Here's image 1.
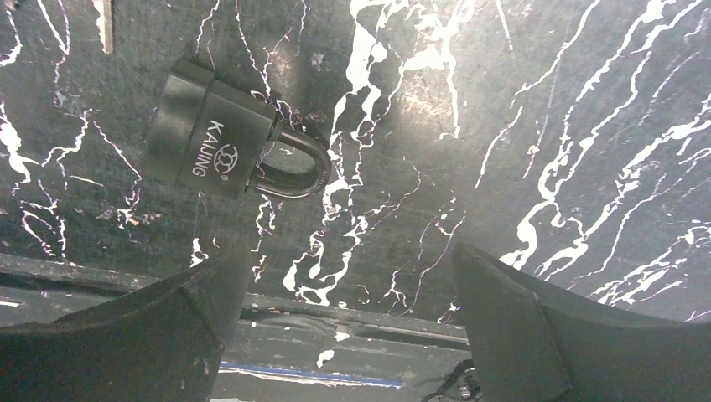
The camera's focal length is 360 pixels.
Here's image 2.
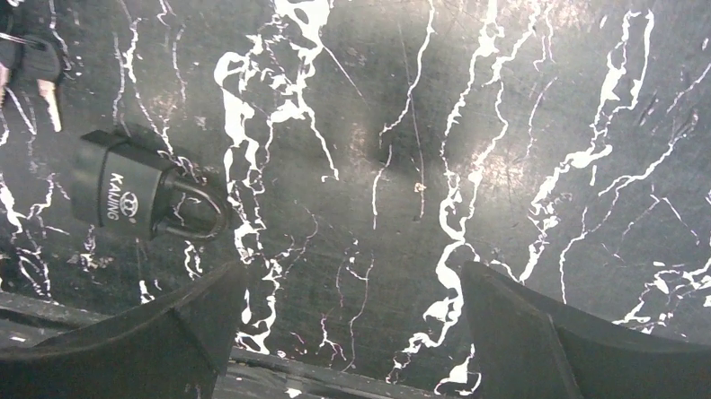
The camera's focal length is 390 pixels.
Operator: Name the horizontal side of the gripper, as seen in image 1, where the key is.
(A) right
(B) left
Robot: B
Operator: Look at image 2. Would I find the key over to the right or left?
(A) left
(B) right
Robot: A
